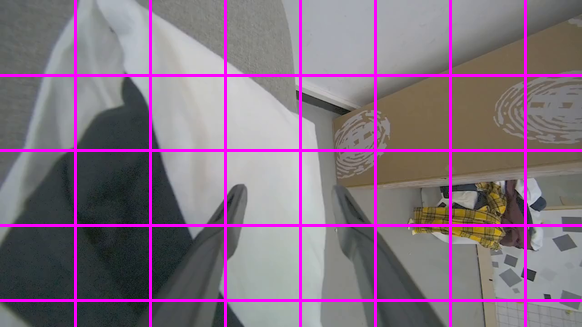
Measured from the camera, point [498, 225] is 854 mm away.
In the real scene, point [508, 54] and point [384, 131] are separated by 292 mm, point to point.
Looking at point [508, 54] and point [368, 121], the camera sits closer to point [508, 54].
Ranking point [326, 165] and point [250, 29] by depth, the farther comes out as point [326, 165].
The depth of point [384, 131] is 621 mm.
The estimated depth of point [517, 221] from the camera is 919 mm.
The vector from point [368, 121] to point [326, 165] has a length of 186 mm.
